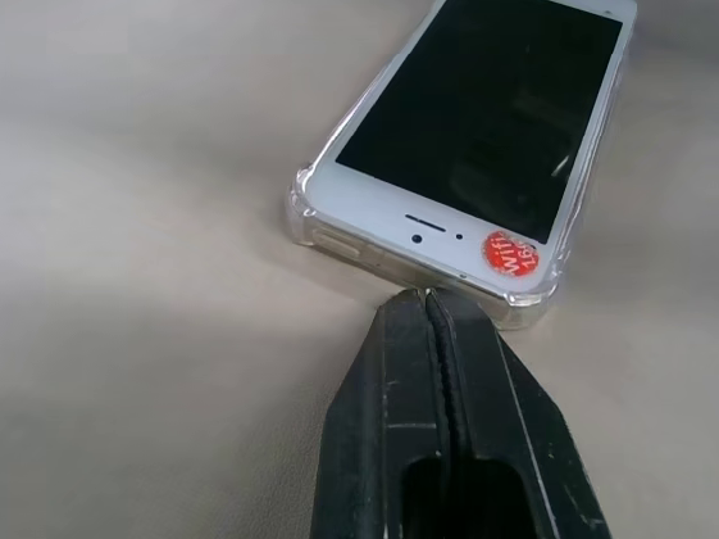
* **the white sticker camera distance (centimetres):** Not in this picture
